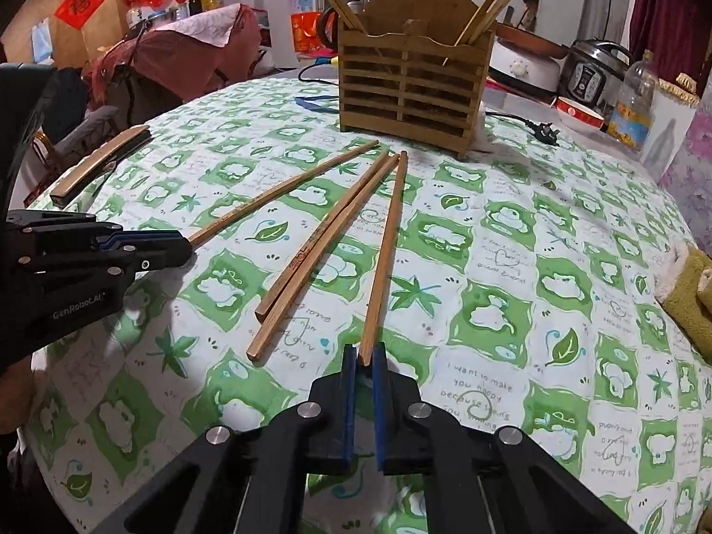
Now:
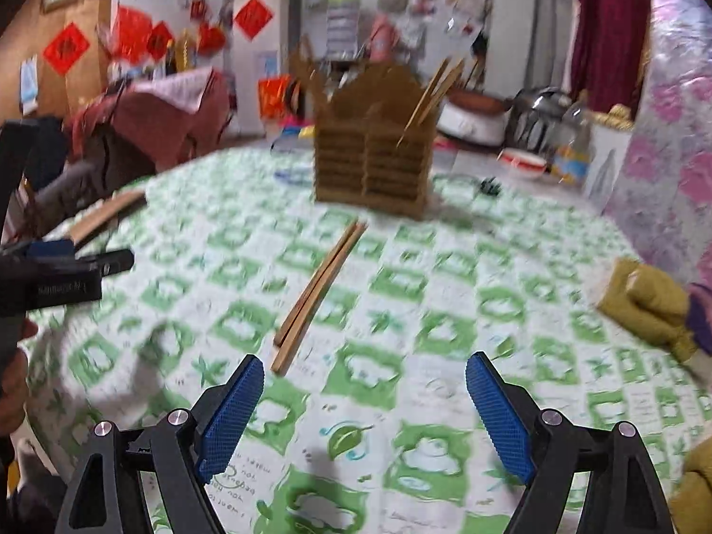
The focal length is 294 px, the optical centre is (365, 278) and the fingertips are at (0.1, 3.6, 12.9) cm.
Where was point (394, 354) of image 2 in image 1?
[419, 345]
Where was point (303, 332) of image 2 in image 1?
[297, 301]
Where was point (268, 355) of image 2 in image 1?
[247, 333]
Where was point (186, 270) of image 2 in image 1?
[173, 213]
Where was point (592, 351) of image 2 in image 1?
[655, 362]
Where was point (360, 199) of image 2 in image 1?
[394, 127]
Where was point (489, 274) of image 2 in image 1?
[549, 238]
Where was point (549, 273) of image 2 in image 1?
[615, 248]
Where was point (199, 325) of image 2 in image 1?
[172, 287]
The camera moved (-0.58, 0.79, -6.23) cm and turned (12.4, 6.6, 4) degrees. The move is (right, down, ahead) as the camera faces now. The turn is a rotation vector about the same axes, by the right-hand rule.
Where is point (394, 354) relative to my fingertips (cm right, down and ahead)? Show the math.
Match in image 1: (419, 345)
Lens distortion: small
Corrected for the turn = (419, 345) rotated by (-12.4, -6.6, -4) degrees = (394, 412)
Parallax in y = 412 - 354 = 58 px
Pixels from centre = 412 - 278 = 134 px
Depth = (focal length · move down - pixels from centre · move ahead) / parallax = (294 · 0.79 - 134 · (-6.23)) / 58 = (232.26 - (-834.82)) / 58 = 1067.08 / 58 = 18.4 cm
Right of the camera = (x - centre x) · depth / focal length = (394 - 365) · 18.4 / 294 = 1.8 cm
Down from the camera = (y - centre y) · depth / focal length = (354 - 278) · 18.4 / 294 = 4.8 cm
From the fingertips = (right, down, depth) - fingertips = (1.8, 4.8, 18.4) - (0.1, 3.6, 12.9) = (1.7, 1.2, 5.5) cm
Between the fingers? no
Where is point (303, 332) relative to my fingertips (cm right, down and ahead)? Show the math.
Match in image 1: (297, 301)
Lens distortion: small
Corrected for the turn = (297, 301) rotated by (-12.4, -6.6, -4) degrees = (260, 376)
Parallax in y = 376 - 332 = 44 px
Pixels from centre = 376 - 278 = 98 px
Depth = (focal length · move down - pixels from centre · move ahead) / parallax = (294 · 0.79 - 98 · (-6.23)) / 44 = (232.26 - (-610.54)) / 44 = 842.8 / 44 = 19.2 cm
Right of the camera ≈ -4.2 cm
Down from the camera ≈ 3.6 cm
From the fingertips = (right, down, depth) - fingertips = (-4.2, 3.6, 19.2) - (0.1, 3.6, 12.9) = (-4.3, 0.0, 6.3) cm
Between the fingers? no
